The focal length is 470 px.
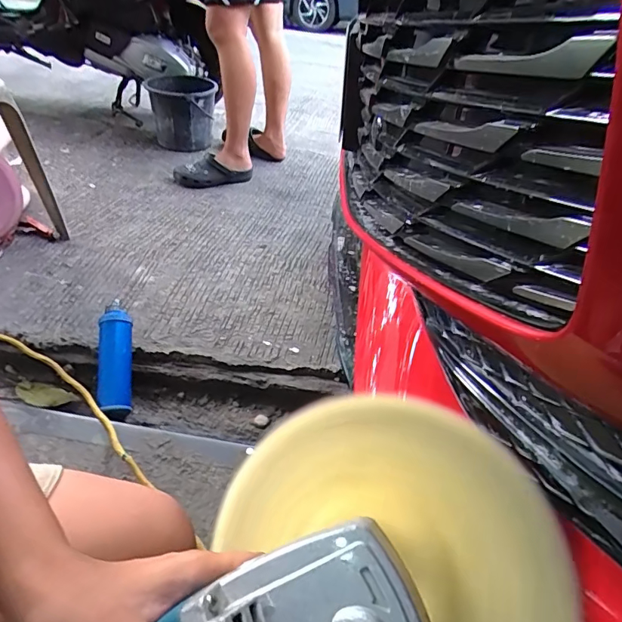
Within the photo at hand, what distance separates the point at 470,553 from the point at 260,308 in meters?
0.82

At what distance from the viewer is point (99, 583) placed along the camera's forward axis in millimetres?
256

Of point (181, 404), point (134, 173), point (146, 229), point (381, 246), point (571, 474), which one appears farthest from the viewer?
point (134, 173)

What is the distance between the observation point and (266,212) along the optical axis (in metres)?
1.47

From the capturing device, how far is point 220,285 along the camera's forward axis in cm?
112.9

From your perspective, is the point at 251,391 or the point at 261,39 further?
the point at 261,39

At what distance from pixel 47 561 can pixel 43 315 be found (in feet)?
2.81

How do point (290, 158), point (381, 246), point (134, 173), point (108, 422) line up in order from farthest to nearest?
point (290, 158) → point (134, 173) → point (108, 422) → point (381, 246)

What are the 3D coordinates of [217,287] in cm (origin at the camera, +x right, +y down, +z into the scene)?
(-22.5, -5.6, 112.3)

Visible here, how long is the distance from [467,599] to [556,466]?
9.6 centimetres

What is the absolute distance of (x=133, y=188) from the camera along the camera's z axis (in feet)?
4.93

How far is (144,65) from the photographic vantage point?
1713mm

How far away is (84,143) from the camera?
1.71m

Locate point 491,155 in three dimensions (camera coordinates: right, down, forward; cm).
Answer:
(10.8, -9.4, 27.9)

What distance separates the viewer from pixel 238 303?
3.553 feet

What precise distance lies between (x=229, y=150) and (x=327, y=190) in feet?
1.16

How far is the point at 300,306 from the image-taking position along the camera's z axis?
108.3 centimetres

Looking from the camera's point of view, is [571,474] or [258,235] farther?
[258,235]

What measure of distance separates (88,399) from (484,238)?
0.78 metres

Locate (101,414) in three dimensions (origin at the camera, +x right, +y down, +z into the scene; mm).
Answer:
(-369, 183, 821)

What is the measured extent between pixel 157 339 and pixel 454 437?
2.550 feet

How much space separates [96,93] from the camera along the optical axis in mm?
2156
